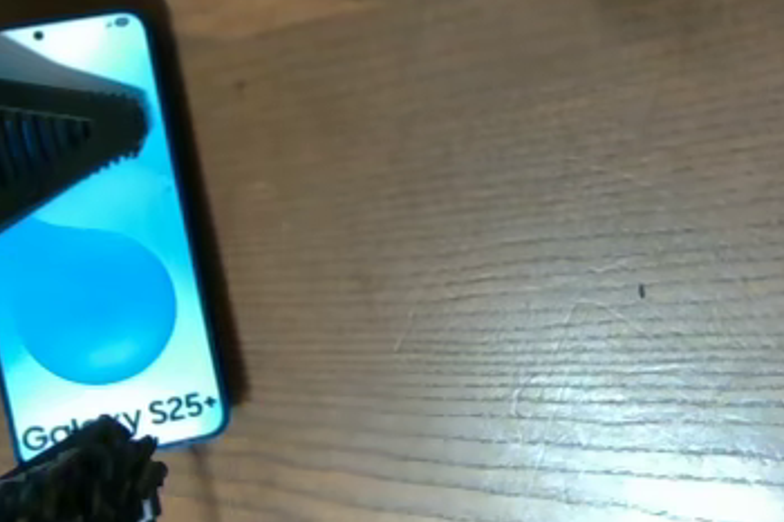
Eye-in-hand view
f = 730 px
The distance between the camera and the phone comes out to 259 mm.
The left/right gap between the gripper fingers and the phone measures 139 mm left.
